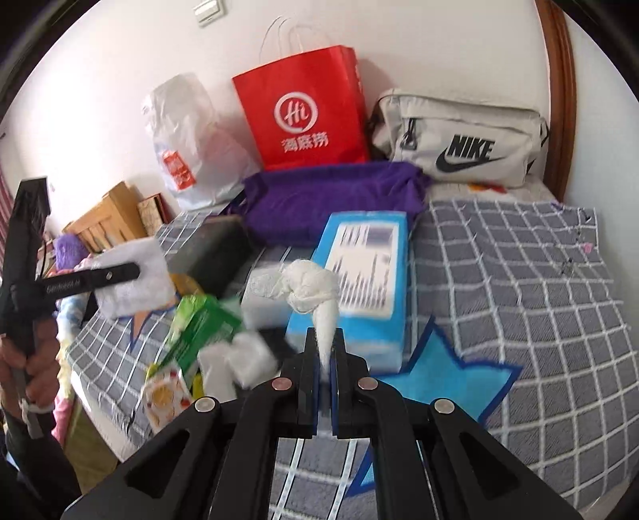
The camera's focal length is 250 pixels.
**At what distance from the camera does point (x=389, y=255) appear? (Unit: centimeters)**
21.7

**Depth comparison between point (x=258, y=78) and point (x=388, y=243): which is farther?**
point (x=258, y=78)

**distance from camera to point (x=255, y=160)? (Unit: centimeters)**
53.0

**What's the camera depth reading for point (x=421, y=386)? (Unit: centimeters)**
17.8

